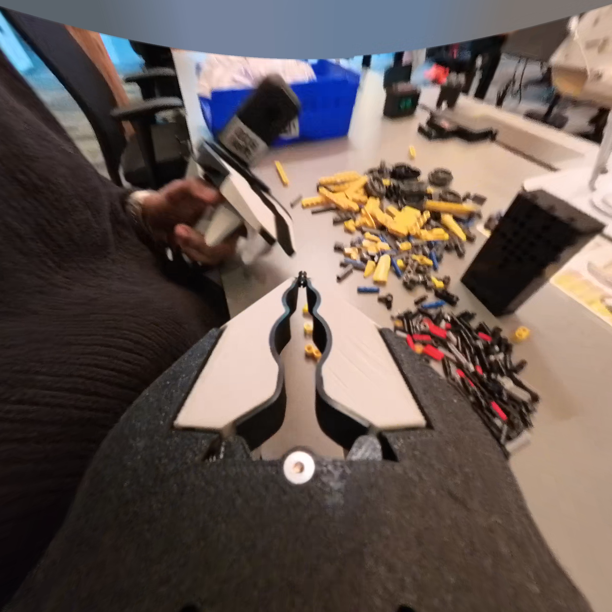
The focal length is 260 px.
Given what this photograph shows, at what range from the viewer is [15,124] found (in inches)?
6.15

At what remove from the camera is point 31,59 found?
351.0 cm

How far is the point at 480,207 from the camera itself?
373 mm

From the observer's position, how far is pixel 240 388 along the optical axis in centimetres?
7.3

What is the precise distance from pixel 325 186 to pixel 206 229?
233 mm

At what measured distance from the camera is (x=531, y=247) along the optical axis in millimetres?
209

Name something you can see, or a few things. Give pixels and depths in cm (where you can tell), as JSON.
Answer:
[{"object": "grey table", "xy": [563, 447], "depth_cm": 18.7}, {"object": "small black pin", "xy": [302, 276]}, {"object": "blue bin", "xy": [324, 109], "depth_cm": 49.6}, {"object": "black perforated box", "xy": [529, 258], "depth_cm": 21.2}]

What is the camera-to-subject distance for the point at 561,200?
0.199 m

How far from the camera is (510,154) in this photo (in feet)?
1.612

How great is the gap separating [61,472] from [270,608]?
0.468 ft

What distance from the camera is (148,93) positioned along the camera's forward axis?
3.905 ft

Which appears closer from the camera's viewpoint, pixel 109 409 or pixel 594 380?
pixel 109 409

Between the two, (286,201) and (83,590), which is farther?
(286,201)

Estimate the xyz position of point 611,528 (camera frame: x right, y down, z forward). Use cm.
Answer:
(18.9, 13.8, 15.9)

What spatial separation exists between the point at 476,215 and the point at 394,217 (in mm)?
116

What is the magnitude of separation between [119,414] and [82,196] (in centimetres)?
16.3

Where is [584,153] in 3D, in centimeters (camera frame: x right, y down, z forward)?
(53.1, -29.1, 49.0)
